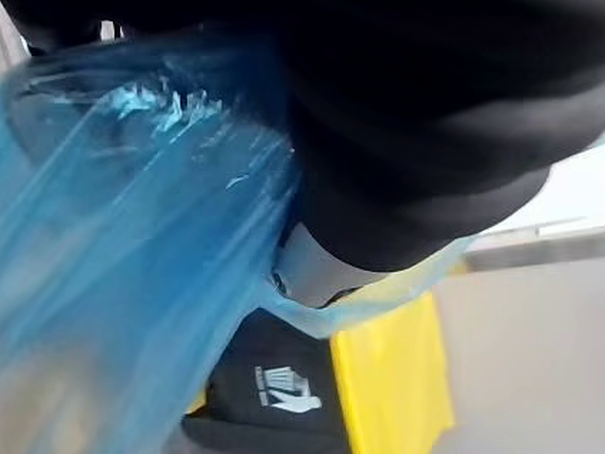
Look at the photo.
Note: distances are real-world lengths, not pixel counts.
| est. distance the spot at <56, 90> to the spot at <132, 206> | 28 mm |
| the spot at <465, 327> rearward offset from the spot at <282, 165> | 763 mm |
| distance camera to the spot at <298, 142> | 76 mm |
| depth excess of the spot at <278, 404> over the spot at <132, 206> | 629 mm |
